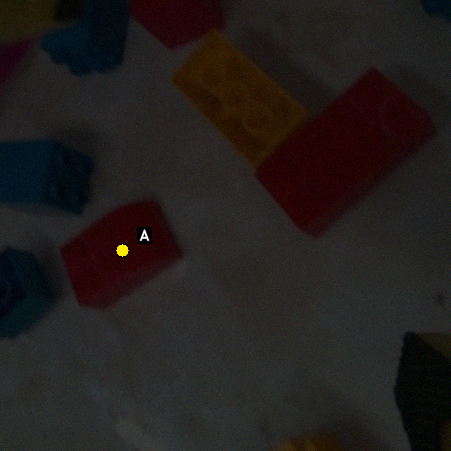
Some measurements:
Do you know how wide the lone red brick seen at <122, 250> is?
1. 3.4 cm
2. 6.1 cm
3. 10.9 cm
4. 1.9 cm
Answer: 1. 3.4 cm
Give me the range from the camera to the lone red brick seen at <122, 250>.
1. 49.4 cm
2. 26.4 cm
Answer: 2. 26.4 cm
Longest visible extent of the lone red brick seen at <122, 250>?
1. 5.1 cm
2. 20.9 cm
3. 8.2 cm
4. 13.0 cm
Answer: 1. 5.1 cm
